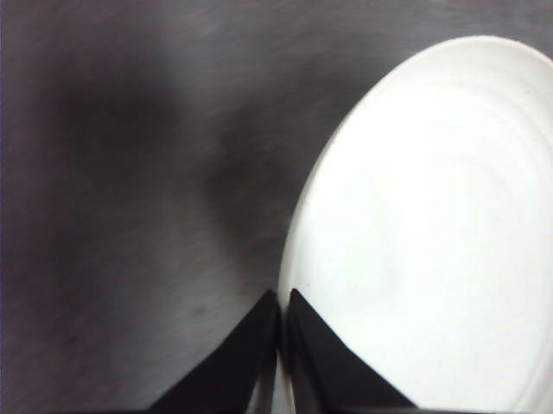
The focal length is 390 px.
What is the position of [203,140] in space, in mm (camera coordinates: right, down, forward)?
(-55, -46, 269)

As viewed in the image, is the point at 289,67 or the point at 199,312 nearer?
the point at 199,312

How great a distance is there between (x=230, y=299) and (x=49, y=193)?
12.6cm

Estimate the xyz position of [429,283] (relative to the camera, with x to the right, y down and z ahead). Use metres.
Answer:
(0.059, 0.031, 0.160)

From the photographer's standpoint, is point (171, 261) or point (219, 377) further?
point (171, 261)

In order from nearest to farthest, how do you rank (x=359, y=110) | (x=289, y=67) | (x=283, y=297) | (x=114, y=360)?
(x=283, y=297), (x=359, y=110), (x=114, y=360), (x=289, y=67)

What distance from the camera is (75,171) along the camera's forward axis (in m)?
0.24

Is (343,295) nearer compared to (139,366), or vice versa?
(343,295)

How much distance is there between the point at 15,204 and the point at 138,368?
119 millimetres

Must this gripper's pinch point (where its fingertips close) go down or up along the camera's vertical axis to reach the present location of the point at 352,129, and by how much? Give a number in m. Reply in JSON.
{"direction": "up", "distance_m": 0.059}

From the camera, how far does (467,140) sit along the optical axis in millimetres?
172

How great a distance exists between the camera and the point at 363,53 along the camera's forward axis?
0.33m

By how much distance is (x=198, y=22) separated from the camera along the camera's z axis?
284mm

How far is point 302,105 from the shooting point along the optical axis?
0.30 m

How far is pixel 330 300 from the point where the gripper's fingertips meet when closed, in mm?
28

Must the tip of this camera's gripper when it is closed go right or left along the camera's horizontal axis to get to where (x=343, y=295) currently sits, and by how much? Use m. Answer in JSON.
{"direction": "right", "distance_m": 0.022}

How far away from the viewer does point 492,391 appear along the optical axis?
0.574ft

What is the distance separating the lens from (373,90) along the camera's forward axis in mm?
142

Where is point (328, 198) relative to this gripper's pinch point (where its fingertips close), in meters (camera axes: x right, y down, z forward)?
(0.016, -0.033, 0.023)

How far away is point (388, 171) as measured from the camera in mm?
157

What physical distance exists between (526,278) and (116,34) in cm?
28.1

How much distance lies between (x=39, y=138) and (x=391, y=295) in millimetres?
220

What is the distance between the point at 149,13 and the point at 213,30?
0.146 ft

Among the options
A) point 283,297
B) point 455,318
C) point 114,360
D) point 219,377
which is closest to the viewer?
point 219,377

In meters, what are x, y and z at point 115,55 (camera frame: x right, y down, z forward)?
(-0.111, -0.101, 0.261)

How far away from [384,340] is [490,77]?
0.12 metres

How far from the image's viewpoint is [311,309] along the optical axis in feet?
0.35
